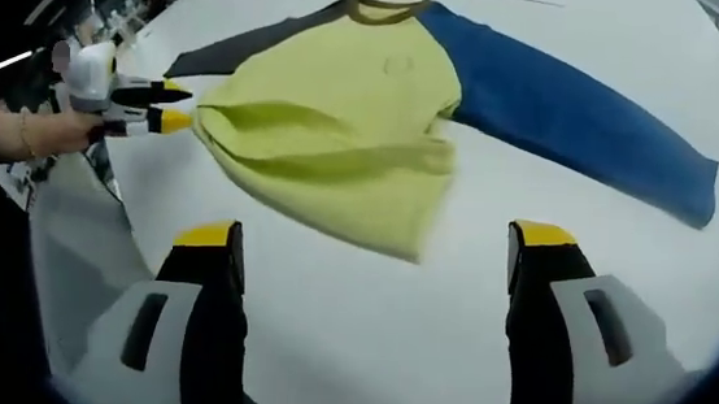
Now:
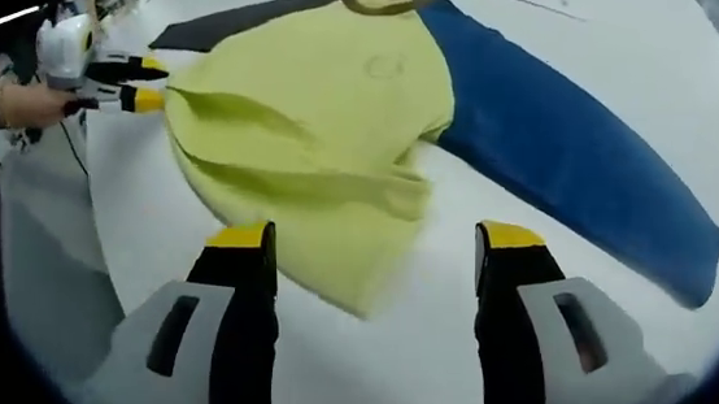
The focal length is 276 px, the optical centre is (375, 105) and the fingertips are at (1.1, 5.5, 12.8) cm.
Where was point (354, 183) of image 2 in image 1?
[394, 153]
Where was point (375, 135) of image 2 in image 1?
[402, 117]
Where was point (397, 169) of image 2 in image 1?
[428, 137]
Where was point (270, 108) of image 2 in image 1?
[307, 107]
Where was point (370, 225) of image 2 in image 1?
[412, 184]
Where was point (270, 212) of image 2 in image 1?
[320, 190]
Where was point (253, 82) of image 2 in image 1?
[285, 91]
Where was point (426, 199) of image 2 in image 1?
[452, 157]
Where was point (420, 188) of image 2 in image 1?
[446, 148]
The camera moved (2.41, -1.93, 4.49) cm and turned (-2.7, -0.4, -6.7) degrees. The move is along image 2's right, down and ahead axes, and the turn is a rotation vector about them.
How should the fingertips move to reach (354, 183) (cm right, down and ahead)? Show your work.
Match in image 1: (394, 153)
Lens distortion: small
Corrected for the turn = (394, 153) rotated by (2.7, 0.4, 6.7) degrees = (391, 142)
Parallax in y = 142 - 183 = -41 px
Pixels from centre = 142 - 105 = 37 px
Depth = (focal length * move down - pixels from centre * move ahead) / parallax = (276 * (-1.93) - 37 * 4.49) / (-41) = (-532.68 - 166.13) / (-41) = -698.81 / (-41) = 17.0 cm
Right of the camera ≈ -1.3 cm
Down from the camera ≈ 5.0 cm
From the fingertips = (right, down, depth) - fingertips = (-1.3, 5.0, 17.0) - (1.1, 5.5, 12.8) = (-2.4, -0.5, 4.2) cm
Between the fingers? no
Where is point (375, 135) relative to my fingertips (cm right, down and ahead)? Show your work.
Match in image 1: (402, 117)
Lens distortion: small
Corrected for the turn = (402, 117) rotated by (2.7, 0.4, 6.7) degrees = (403, 107)
Parallax in x = 403 - 375 = 28 px
Pixels from centre = 403 - 375 = 28 px
Depth = (focal length * move right - pixels from centre * move ahead) / parallax = (276 * 2.41 - 28 * 4.49) / 28 = (665.16 - 125.72) / 28 = 539.44 / 28 = 19.3 cm
Right of the camera = (x - centre x) * depth / focal length = (375 - 375) * 19.3 / 276 = 0.0 cm
Down from the camera = (y - centre y) * depth / focal length = (135 - 105) * 19.3 / 276 = 2.1 cm
From the fingertips = (right, down, depth) - fingertips = (0.0, 2.1, 19.3) - (1.1, 5.5, 12.8) = (-1.1, -3.4, 6.5) cm
Between the fingers? no
